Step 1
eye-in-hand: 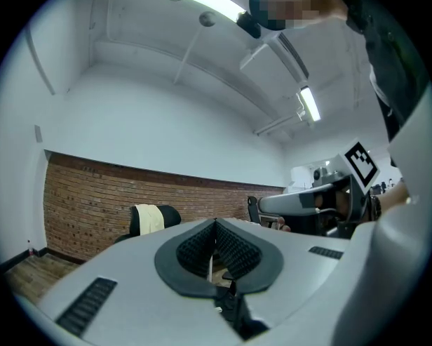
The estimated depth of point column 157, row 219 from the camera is 0.54 meters.
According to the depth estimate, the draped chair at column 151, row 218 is 0.51 meters from the camera.
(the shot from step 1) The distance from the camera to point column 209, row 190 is 1.68 meters.
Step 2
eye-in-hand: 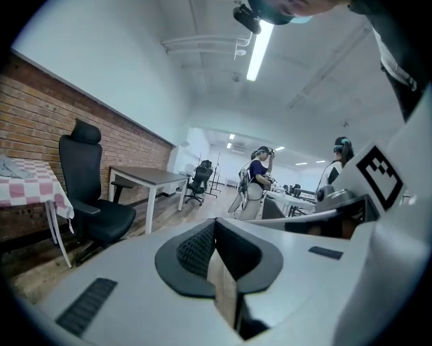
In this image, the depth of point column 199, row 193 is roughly 2.61 meters.
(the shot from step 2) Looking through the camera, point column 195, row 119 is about 2.60 meters away.
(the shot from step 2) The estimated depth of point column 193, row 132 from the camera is 3.16 meters.
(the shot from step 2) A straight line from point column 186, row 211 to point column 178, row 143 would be 1.65 meters long.
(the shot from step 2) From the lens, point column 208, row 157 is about 5.43 meters away.
